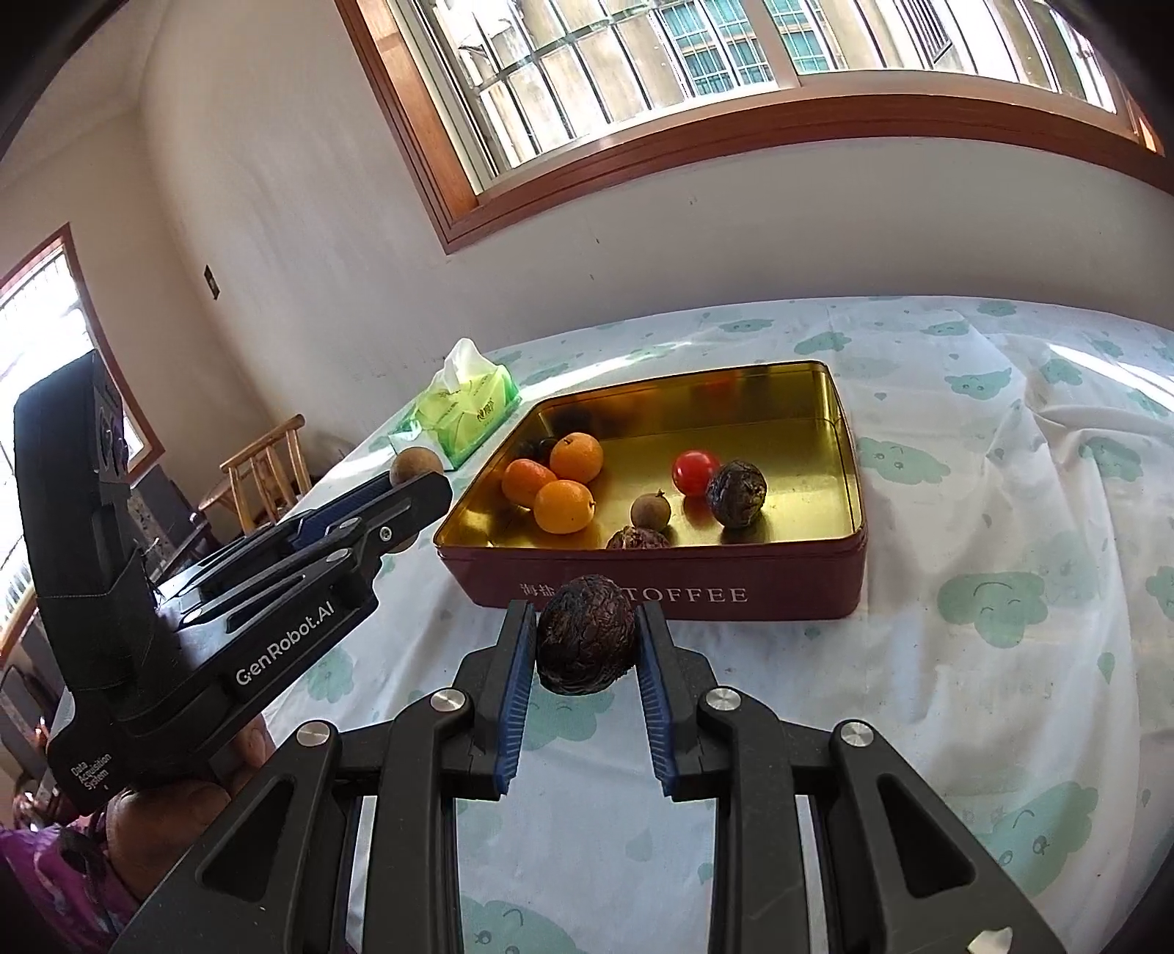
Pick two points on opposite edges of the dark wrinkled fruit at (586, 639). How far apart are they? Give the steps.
Physical size ≈ 3.1 cm
Edge pixels: (586, 576), (586, 695)
Size in pixels = 695 - 576 = 119 px
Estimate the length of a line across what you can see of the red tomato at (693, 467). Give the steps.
Physical size ≈ 2.9 cm
Edge pixels: (682, 494), (701, 451)
Size in pixels = sqrt((701 - 682)^2 + (494 - 451)^2) = 47 px
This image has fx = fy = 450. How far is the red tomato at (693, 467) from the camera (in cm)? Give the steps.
Depth = focal length * physical size / size in pixels = 450 * 2.9 / 47 = 27.8 cm
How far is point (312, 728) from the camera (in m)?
0.06
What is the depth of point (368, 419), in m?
1.56
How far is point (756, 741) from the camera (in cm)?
6.5
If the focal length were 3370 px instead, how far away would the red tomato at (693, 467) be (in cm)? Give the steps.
Depth = focal length * physical size / size in pixels = 3370 * 2.9 / 47 = 207.9 cm
